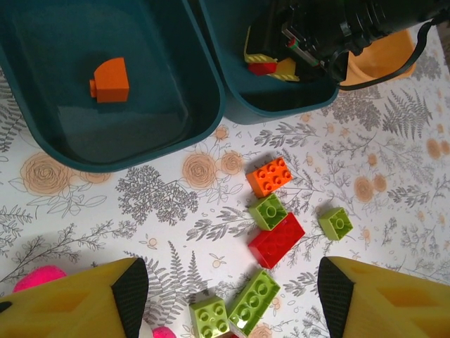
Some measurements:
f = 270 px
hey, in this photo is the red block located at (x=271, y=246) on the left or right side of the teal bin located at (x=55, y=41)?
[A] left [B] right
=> B
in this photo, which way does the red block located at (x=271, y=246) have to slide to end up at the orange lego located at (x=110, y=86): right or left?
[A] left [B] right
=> A
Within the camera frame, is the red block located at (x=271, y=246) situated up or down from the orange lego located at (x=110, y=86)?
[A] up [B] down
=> B
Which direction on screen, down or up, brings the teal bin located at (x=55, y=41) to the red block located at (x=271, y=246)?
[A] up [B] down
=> B
